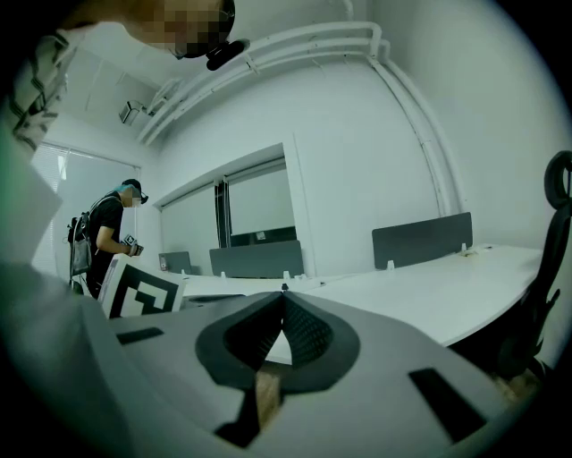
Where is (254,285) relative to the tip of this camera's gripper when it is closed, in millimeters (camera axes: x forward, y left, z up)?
(692, 186, -312)

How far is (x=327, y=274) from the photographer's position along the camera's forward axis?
2.809 ft

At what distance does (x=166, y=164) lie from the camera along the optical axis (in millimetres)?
1505

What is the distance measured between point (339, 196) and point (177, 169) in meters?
1.893

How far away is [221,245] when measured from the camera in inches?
51.52

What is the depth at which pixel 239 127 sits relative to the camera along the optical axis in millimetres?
1117

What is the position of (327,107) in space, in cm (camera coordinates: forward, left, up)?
(87.4, -34.7, 98.0)

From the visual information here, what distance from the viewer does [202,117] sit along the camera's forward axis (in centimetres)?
132.2

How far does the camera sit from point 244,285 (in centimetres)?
81.6

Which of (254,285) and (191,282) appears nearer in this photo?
(254,285)

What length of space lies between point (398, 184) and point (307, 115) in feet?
2.847

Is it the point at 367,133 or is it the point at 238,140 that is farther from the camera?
the point at 238,140

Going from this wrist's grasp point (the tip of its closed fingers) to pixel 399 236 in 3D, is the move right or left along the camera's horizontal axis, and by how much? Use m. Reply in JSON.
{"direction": "right", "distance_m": 0.655}

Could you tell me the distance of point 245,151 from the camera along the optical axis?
107.1 cm

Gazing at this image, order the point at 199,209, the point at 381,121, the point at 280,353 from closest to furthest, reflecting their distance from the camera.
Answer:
the point at 280,353 < the point at 381,121 < the point at 199,209

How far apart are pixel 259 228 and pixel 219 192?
0.620 metres

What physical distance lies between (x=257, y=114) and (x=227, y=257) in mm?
1327

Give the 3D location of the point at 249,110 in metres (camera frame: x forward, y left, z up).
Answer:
(1.094, 0.356, 1.175)

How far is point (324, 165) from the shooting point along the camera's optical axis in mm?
881

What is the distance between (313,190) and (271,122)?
0.748 meters

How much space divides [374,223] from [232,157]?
1.256m

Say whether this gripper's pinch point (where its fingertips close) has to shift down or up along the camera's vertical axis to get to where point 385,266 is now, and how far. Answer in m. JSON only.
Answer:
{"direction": "down", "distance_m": 0.170}

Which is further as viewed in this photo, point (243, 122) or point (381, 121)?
point (243, 122)

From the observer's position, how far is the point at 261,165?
119.4 cm

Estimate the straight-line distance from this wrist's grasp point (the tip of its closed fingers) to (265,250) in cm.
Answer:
80.0

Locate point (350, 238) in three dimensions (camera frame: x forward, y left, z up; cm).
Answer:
(82.3, -42.2, -7.1)

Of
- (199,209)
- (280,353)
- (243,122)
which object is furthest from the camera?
(199,209)
